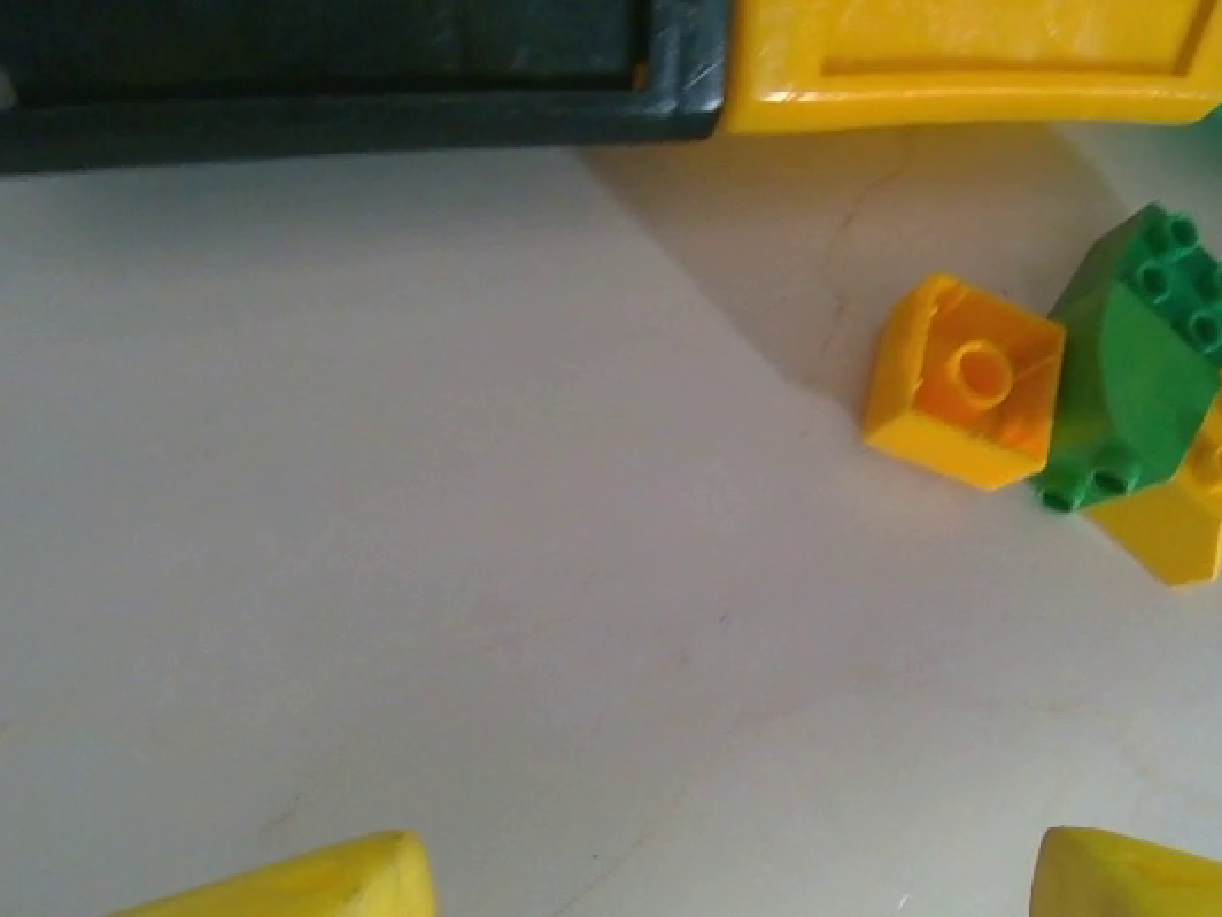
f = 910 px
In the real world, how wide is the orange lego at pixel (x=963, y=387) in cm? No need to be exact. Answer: Roughly 4 centimeters.
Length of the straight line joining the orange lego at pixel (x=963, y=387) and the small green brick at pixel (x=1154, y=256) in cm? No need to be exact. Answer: Roughly 7 centimeters.
